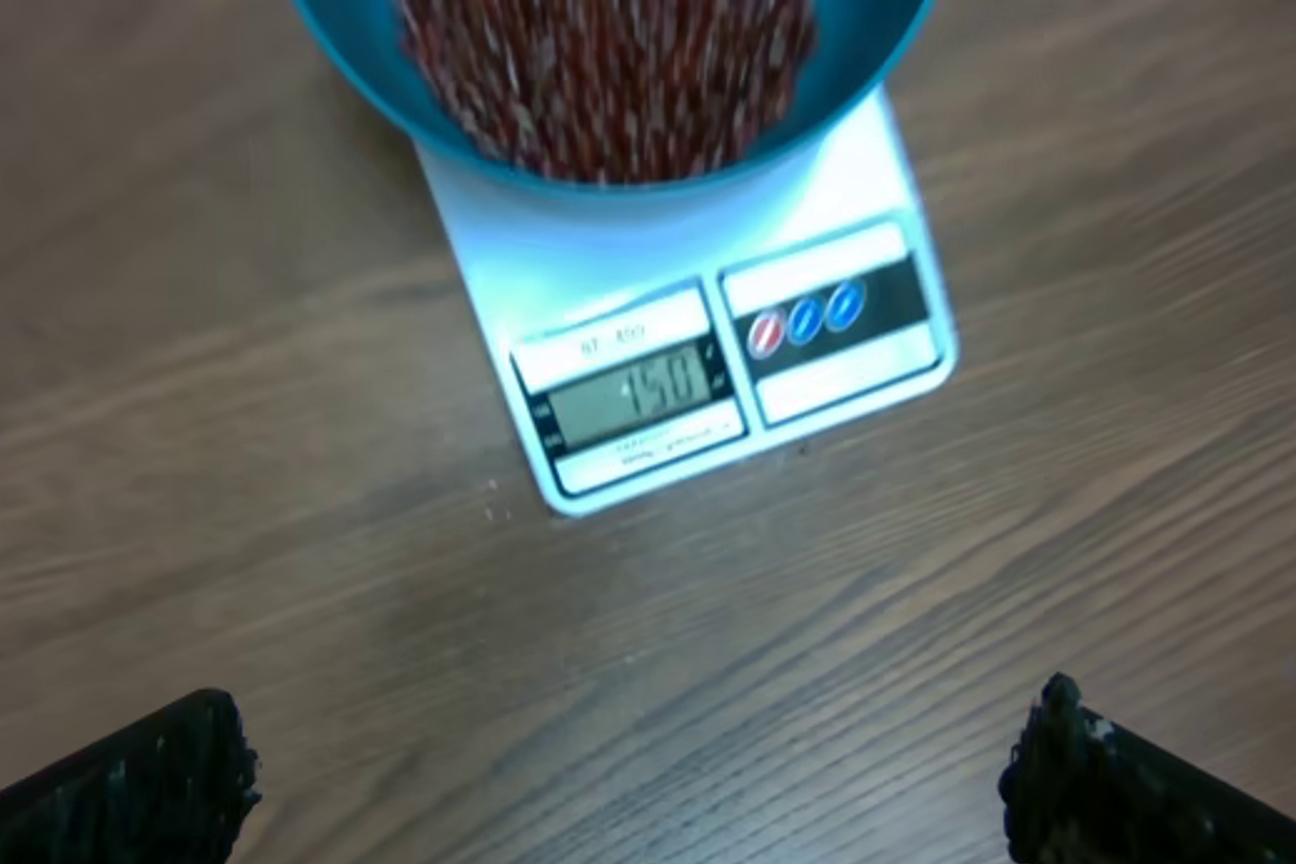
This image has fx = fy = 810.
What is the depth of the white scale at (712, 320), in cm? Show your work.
Physical span ≈ 15.4 cm
Edges: (487, 340), (916, 188)
Span in pixels = √((916 - 487)² + (340 - 188)²) = 455 px
Distance = focal length × physical span / span in pixels = 810 × 15.4 / 455 = 27.4 cm
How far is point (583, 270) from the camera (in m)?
0.269
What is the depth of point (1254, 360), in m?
0.308
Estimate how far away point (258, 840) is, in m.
0.290
